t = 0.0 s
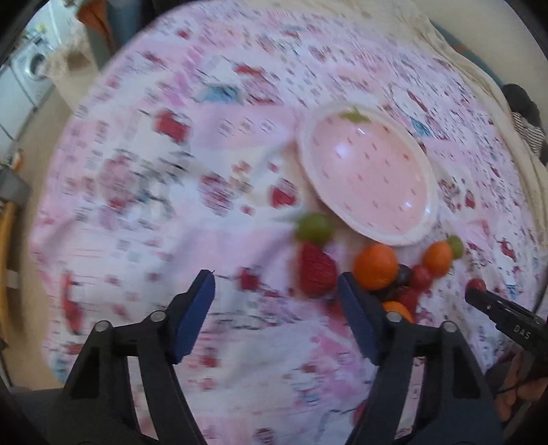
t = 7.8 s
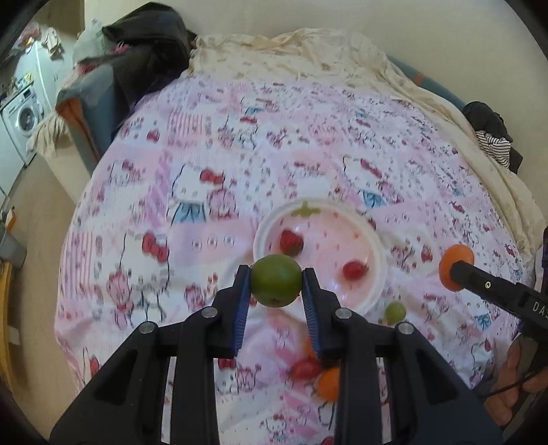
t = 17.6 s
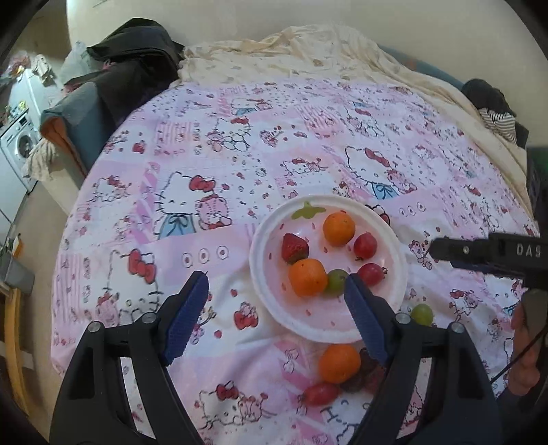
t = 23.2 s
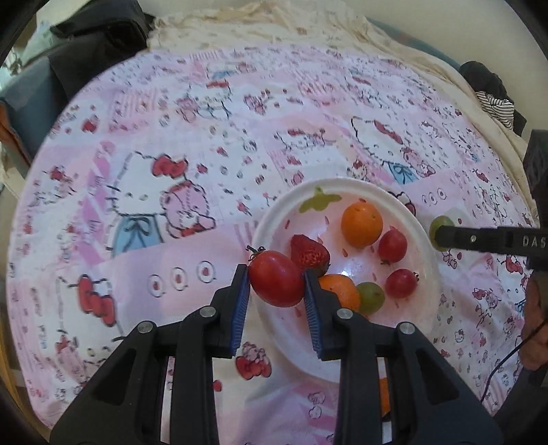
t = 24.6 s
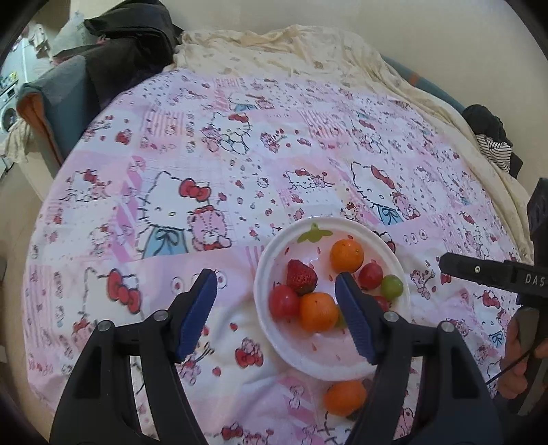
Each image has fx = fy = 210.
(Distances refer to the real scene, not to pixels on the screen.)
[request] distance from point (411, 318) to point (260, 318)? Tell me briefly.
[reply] Around 199 millimeters, point to point.
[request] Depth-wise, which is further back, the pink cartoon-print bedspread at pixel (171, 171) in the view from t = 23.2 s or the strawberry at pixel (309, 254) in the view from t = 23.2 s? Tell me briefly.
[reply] It's the pink cartoon-print bedspread.
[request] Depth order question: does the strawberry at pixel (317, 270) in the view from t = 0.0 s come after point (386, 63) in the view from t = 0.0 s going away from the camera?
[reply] no
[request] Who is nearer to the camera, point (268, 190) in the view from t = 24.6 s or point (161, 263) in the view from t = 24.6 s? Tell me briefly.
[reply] Point (161, 263) in the view from t = 24.6 s, I think.
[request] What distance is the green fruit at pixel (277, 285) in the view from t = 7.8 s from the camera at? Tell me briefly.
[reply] Its depth is about 107 millimeters.
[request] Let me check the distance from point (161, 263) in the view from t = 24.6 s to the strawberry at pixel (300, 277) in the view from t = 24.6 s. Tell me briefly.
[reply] It comes to 144 millimeters.
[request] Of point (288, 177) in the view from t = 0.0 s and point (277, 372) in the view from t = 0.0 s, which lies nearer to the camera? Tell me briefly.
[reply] point (277, 372) in the view from t = 0.0 s
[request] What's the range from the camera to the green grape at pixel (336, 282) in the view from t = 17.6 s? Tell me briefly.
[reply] That's 218 millimeters.
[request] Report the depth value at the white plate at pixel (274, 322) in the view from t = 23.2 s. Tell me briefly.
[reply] That's 139 millimeters.
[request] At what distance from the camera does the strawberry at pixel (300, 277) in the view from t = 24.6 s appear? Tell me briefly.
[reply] Estimated at 212 millimeters.
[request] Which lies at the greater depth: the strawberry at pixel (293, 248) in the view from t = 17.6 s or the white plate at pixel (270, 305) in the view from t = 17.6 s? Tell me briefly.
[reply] The strawberry lies farther out.
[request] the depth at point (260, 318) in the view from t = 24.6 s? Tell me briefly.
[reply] I'd estimate 178 millimeters.
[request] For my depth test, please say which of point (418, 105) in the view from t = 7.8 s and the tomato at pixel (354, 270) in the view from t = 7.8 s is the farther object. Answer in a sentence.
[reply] My answer is point (418, 105) in the view from t = 7.8 s.
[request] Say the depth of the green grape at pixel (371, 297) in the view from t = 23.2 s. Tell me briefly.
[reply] 154 millimeters or so.
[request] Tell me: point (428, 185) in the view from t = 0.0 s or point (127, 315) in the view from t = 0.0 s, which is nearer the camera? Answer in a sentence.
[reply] Point (127, 315) in the view from t = 0.0 s is in front.
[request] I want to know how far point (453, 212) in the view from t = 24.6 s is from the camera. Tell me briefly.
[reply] I'd estimate 340 millimeters.
